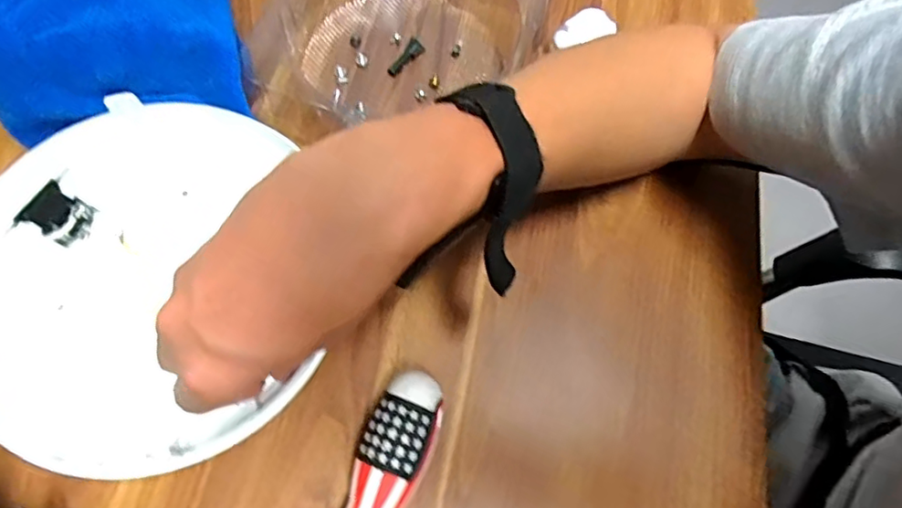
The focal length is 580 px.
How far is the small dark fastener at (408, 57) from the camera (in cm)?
40.8
